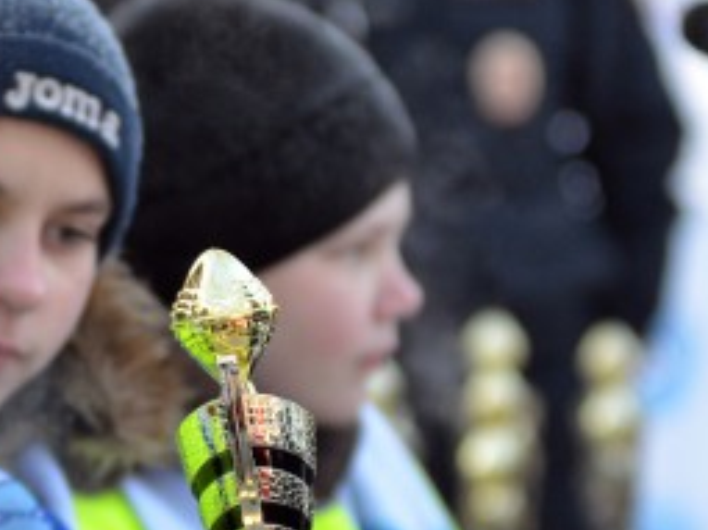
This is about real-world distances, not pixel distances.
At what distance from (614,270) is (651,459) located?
39.5 inches

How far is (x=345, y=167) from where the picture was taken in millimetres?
3517

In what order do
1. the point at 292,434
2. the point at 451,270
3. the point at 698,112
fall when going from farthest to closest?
the point at 698,112
the point at 451,270
the point at 292,434

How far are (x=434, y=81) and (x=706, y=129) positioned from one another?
1.75m

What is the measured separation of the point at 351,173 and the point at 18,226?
712 millimetres

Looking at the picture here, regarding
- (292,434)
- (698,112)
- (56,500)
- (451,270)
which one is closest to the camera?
(292,434)

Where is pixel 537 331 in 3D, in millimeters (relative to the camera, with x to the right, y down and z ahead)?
(475, 174, 7484)

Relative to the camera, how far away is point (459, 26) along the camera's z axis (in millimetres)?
7400

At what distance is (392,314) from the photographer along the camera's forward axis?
3.57 m

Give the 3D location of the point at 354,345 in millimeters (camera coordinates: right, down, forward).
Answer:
(0, 98, 3486)

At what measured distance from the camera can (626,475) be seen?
7660 mm

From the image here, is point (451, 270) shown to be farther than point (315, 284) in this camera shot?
Yes

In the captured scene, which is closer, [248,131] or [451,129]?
[248,131]

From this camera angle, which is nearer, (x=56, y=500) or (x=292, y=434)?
(x=292, y=434)

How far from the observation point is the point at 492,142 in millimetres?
7433

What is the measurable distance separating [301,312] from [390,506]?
360mm

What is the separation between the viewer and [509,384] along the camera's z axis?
7337 mm

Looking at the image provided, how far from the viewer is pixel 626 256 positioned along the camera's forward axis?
7710mm

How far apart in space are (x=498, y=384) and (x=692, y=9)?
4.11 meters

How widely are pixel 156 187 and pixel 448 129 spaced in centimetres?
398

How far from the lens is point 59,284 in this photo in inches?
115

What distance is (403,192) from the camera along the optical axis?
12.1 feet

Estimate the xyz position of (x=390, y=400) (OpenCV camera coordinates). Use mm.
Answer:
(88, 332, 7011)
